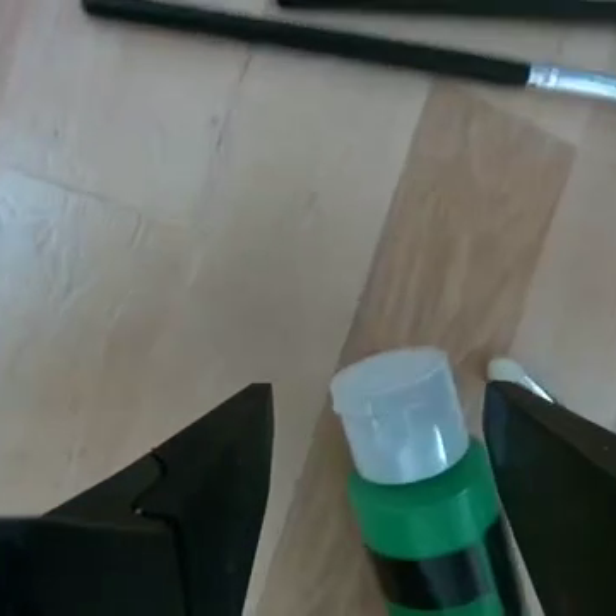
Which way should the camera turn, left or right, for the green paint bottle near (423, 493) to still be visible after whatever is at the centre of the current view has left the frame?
right
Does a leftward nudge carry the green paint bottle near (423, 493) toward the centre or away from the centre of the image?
toward the centre
